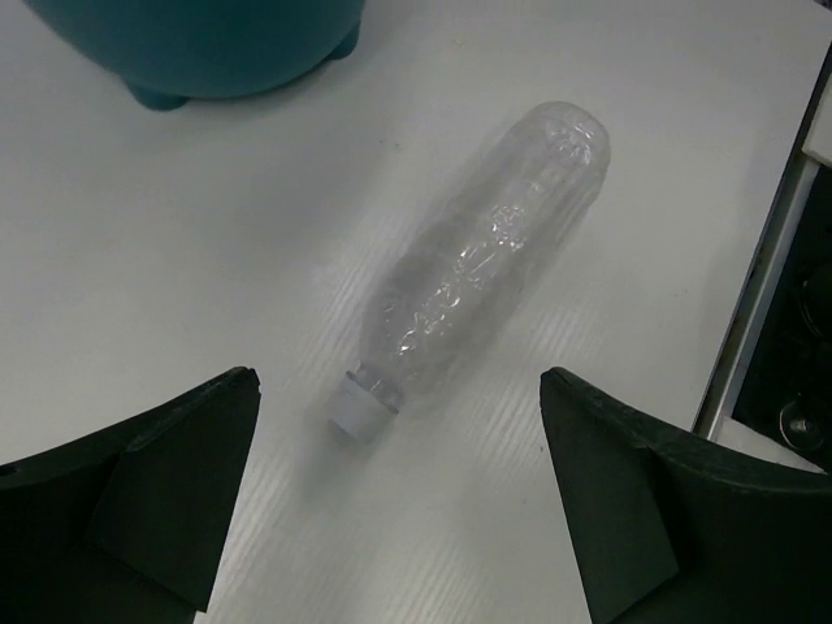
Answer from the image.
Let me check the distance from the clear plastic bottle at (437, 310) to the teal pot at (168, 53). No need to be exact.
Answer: 18 cm
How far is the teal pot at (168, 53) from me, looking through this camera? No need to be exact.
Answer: 25 cm
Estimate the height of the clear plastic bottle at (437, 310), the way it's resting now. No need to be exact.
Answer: 6 cm
